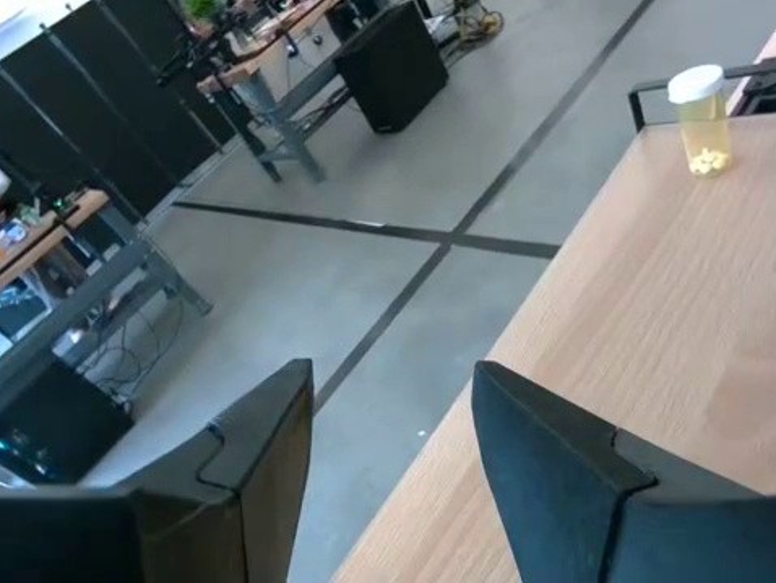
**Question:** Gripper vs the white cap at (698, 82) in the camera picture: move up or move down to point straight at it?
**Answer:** up

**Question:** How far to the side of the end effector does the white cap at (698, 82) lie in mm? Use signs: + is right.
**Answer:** 186

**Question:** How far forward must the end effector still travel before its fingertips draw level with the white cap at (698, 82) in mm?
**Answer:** 225

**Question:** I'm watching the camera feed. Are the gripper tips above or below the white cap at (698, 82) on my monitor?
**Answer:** below

